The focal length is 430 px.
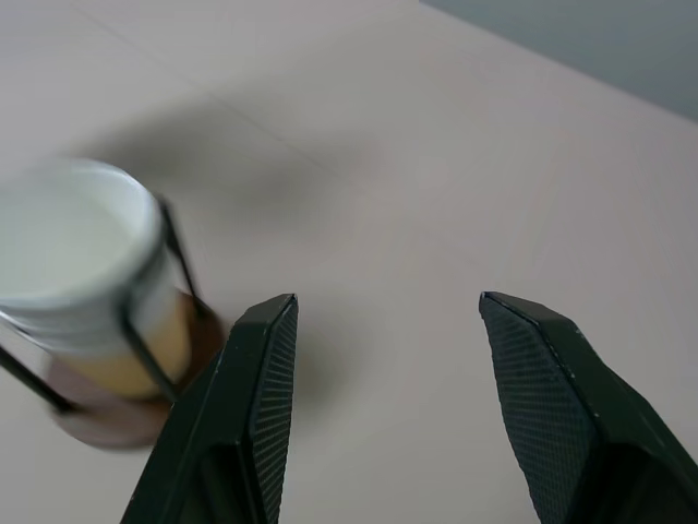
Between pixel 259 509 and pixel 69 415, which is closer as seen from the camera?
pixel 259 509

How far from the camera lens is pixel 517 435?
0.270 feet

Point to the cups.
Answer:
(67, 263)

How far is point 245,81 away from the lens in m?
0.469

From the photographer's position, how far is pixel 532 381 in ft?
0.247

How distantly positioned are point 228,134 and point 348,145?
11.6cm

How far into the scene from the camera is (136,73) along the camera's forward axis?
1.526 feet

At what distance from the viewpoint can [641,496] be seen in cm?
5.9

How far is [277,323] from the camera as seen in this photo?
7.9 cm

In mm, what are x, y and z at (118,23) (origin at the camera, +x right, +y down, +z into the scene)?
(-277, -293, 523)

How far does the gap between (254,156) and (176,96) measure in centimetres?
12.8

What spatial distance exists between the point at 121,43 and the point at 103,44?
20 millimetres

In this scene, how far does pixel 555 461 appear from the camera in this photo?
6.8cm

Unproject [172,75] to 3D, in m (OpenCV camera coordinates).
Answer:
(-0.186, -0.203, 0.466)

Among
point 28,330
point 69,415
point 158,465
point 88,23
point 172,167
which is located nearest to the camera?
point 158,465

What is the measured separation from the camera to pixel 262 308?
0.087 metres

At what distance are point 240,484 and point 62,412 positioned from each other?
23.5cm

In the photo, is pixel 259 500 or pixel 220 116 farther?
pixel 220 116
